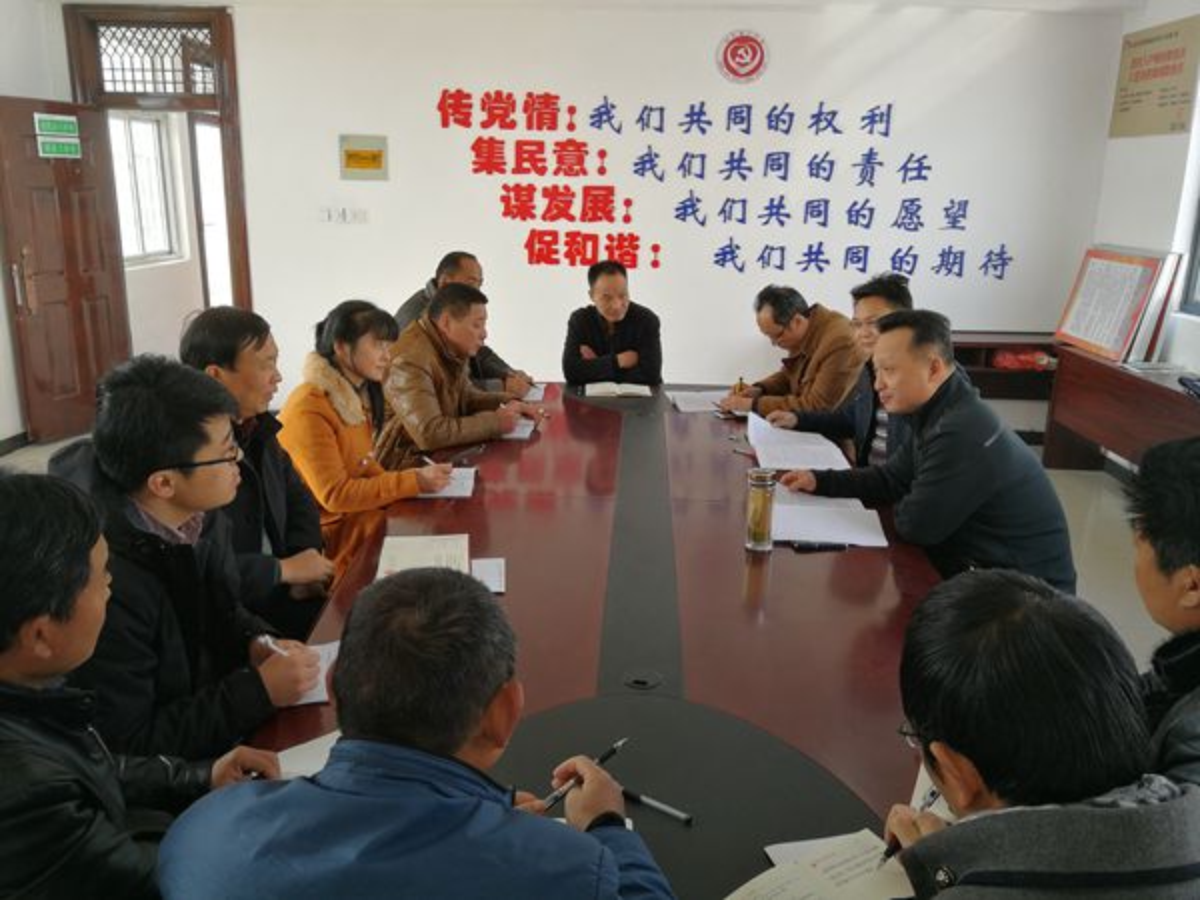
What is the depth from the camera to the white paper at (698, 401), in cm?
379.5
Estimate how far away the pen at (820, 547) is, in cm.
228.9
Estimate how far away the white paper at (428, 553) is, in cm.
218.8
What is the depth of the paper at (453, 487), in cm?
273.3
